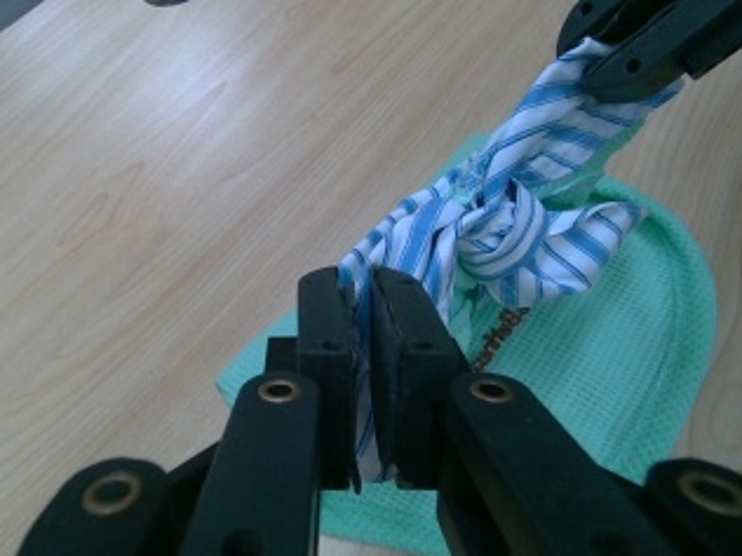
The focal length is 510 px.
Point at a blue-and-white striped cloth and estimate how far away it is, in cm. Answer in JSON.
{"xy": [473, 224], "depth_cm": 10.6}
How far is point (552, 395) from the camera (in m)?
0.184
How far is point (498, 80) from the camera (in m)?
0.270
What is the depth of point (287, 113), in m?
0.279
